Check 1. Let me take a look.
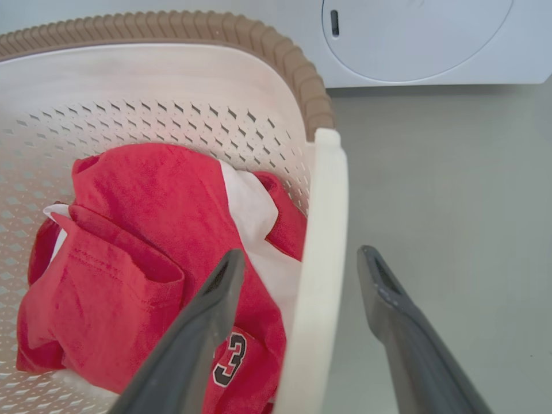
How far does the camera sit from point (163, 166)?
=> Approx. 0.204 meters.
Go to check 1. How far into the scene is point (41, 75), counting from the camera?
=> Approx. 0.190 meters.
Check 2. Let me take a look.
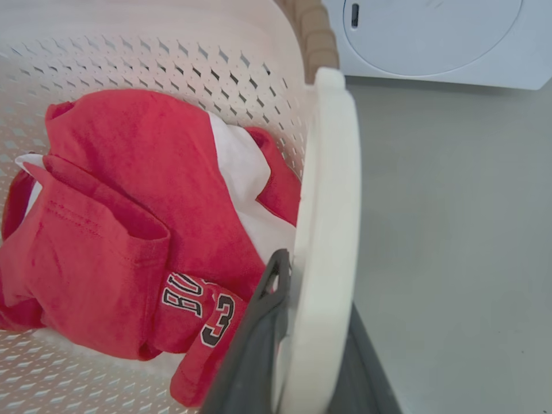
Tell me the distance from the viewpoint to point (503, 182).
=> Approx. 0.214 meters.
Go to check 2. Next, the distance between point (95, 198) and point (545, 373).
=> Approx. 0.308 meters.
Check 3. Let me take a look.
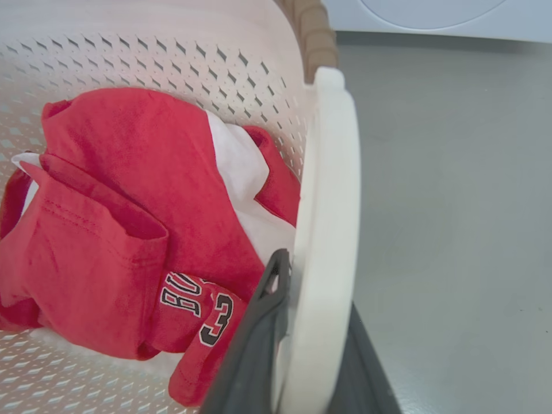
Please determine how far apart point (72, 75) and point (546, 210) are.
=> Approx. 0.350 meters.
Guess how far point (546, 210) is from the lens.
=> Approx. 0.202 meters.
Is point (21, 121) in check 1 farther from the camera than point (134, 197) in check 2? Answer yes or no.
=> Yes.
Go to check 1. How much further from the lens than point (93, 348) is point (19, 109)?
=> Approx. 0.030 meters.
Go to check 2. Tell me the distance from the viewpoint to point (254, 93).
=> Approx. 0.160 meters.
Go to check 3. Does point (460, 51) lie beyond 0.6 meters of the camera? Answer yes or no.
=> No.
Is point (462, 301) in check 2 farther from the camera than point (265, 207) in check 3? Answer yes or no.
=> Yes.
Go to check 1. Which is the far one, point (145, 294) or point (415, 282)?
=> Point (415, 282).
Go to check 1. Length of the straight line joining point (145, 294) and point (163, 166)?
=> Approx. 0.087 meters.
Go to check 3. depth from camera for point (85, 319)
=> Approx. 0.140 meters.
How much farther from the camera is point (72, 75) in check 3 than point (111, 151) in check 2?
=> 0.034 meters.
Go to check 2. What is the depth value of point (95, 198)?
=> Approx. 0.147 meters.
